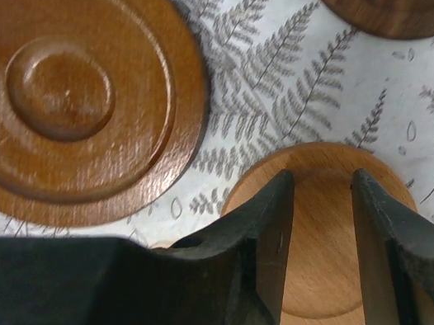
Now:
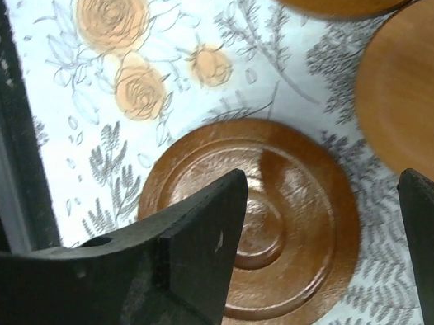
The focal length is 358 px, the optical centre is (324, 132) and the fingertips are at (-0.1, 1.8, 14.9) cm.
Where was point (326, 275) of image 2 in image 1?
[167, 136]
